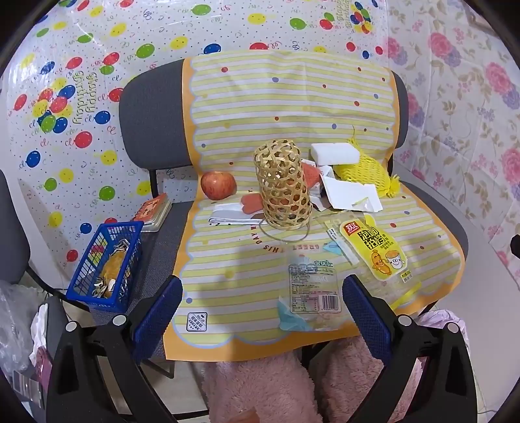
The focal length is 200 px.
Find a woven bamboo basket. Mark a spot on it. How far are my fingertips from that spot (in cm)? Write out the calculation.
Where the fingertips would meet: at (260, 272), depth ~ 13.1 cm
Woven bamboo basket: at (282, 185), depth ~ 27.8 cm
Ahead = object depth - fingertip depth = 27.8 - 13.1 = 14.7 cm
Right of the fingertips ~ 3.0 cm
Down from the fingertips ~ -8.3 cm
Distance = sqrt(ahead**2 + right**2 + down**2) = sqrt(14.7**2 + 3.0**2 + (-8.3)**2) = 17.1 cm
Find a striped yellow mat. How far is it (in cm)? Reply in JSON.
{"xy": [292, 107], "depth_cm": 40.2}
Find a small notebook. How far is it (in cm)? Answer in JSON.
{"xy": [153, 211], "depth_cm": 38.8}
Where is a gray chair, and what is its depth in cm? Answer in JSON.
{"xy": [153, 114], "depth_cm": 37.7}
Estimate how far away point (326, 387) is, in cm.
23.4
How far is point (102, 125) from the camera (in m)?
0.409
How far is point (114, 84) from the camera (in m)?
0.352
